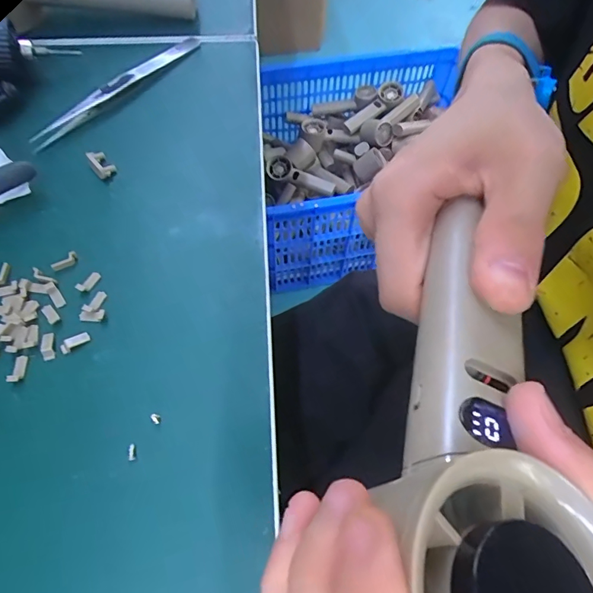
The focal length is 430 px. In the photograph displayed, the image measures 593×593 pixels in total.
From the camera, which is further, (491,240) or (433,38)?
(433,38)

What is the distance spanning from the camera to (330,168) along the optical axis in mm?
1009

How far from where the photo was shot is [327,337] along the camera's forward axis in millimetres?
311

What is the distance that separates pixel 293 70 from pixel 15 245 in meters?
0.914

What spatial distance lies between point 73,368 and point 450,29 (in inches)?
66.95

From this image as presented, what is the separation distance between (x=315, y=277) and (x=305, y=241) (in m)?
0.136

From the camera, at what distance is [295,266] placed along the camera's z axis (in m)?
0.949

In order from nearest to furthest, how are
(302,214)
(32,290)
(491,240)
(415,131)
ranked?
(491,240) < (32,290) < (302,214) < (415,131)

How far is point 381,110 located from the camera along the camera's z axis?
96.6cm

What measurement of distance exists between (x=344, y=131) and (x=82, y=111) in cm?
82.5

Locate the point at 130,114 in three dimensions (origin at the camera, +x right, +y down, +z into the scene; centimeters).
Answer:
(-10.6, -11.7, 27.3)

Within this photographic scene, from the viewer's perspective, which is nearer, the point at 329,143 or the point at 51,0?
the point at 51,0

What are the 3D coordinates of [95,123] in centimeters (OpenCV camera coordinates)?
(-12.1, -10.4, 25.6)

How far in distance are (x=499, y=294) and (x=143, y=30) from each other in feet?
0.946

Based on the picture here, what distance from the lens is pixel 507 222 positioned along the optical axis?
140 mm

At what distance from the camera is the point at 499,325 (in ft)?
0.435

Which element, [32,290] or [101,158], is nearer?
[32,290]

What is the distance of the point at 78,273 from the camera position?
0.678 feet

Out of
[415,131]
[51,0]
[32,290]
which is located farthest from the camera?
[415,131]

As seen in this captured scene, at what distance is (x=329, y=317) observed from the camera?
32.5 centimetres

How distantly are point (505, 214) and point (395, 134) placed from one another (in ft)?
2.852

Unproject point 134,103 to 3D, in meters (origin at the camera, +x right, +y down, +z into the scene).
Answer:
(-0.102, -0.122, 0.269)

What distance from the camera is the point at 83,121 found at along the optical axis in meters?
0.250
